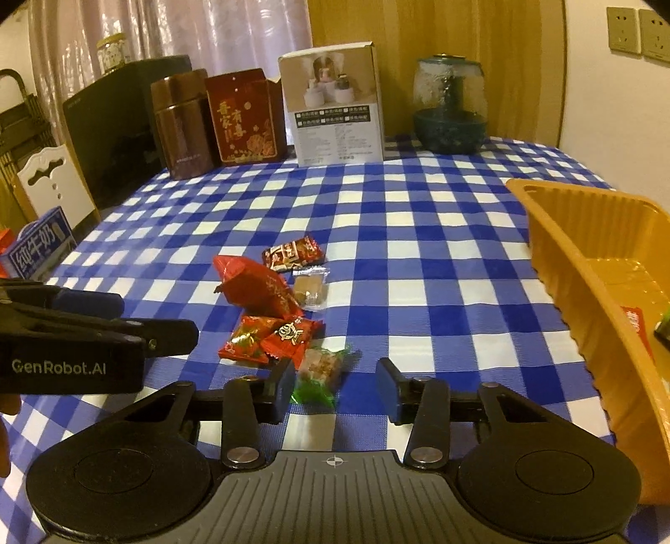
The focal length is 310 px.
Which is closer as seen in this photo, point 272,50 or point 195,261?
point 195,261

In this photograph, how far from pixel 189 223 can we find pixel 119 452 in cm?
35.5

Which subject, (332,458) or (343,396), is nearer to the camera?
(332,458)

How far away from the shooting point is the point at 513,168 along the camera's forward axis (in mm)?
404

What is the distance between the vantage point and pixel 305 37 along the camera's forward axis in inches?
39.37

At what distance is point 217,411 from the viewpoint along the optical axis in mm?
83

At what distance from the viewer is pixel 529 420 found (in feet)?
0.219

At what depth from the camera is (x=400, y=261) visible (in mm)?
256

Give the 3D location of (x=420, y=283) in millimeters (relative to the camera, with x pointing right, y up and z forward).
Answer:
(67, 5, 233)

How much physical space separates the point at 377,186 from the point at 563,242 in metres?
0.259

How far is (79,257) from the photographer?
333 millimetres

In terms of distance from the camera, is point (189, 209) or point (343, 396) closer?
point (343, 396)

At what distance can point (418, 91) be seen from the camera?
0.411 m

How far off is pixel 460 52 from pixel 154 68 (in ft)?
2.334

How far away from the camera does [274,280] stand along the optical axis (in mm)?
220

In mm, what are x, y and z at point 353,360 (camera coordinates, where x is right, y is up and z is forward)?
(12, -43, 187)

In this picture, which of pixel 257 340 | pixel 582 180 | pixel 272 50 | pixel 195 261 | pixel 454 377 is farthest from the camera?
pixel 272 50

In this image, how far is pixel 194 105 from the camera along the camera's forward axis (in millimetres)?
425

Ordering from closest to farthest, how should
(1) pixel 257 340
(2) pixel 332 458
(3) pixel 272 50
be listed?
1. (2) pixel 332 458
2. (1) pixel 257 340
3. (3) pixel 272 50

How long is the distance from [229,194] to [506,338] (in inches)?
15.08

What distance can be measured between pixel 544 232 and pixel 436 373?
0.126m

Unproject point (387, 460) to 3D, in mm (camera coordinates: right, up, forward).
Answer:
(11, -35, 57)

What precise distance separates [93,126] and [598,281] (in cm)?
101.0
